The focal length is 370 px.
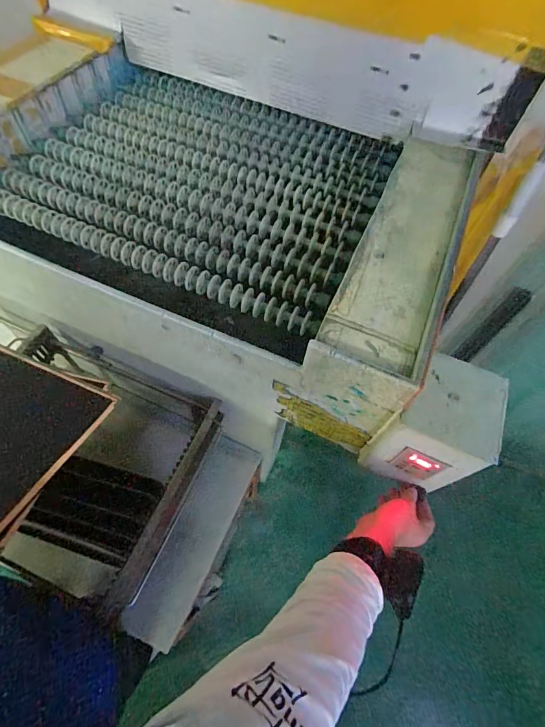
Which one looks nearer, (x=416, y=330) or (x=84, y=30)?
(x=416, y=330)

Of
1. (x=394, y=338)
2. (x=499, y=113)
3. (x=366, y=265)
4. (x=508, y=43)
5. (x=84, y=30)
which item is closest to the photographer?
(x=394, y=338)

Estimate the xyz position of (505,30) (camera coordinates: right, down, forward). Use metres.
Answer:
(0.377, -0.538, 0.594)

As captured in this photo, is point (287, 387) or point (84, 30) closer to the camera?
point (287, 387)

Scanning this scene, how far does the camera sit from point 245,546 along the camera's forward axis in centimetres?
125.9

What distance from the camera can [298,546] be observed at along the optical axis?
3.974ft

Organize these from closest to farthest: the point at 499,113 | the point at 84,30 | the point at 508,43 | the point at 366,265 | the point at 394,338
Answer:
1. the point at 394,338
2. the point at 366,265
3. the point at 508,43
4. the point at 499,113
5. the point at 84,30

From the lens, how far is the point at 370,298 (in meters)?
0.510

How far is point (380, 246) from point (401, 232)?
5.7 centimetres

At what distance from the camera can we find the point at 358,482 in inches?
52.78

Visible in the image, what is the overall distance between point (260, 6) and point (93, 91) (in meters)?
0.389

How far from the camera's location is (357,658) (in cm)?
34.7

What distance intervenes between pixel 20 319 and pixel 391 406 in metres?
0.798

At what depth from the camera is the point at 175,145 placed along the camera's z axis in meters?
0.757

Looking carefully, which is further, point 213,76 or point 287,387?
point 213,76

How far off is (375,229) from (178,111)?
1.823ft

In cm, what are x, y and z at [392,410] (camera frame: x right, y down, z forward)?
(16.2, 6.3, 49.5)

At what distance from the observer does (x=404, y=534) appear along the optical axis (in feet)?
1.712

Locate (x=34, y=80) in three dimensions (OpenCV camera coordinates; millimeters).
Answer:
(-463, -550, 714)

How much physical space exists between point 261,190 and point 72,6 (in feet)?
2.004

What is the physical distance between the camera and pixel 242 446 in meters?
0.948

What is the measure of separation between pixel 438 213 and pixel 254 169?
36.2 centimetres

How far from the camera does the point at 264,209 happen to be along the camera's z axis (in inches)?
26.87
